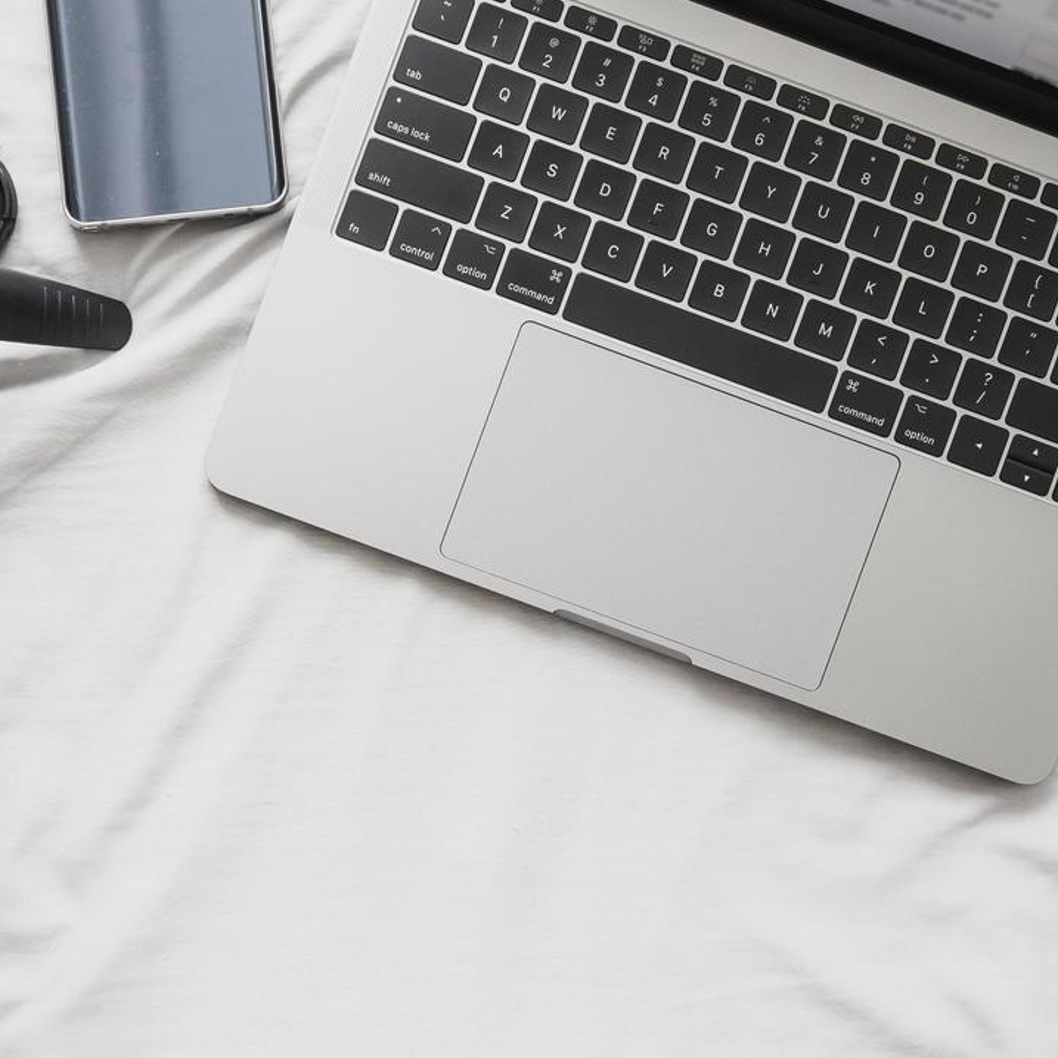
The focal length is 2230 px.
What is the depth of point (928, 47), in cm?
73.0
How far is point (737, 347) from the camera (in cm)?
73.9
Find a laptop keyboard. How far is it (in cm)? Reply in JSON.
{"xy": [765, 235], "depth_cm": 74.0}
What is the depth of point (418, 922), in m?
0.753
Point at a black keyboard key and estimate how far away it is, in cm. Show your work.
Location: (701, 343)
Edges: (571, 297), (828, 391)
Size in the image = sqrt((828 - 571)^2 + (391 - 297)^2) = 274 px
Actual size: about 9.1 cm
Depth = focal length * actual size / size in the image = 2230 * 9.1 / 274 = 74.1 cm
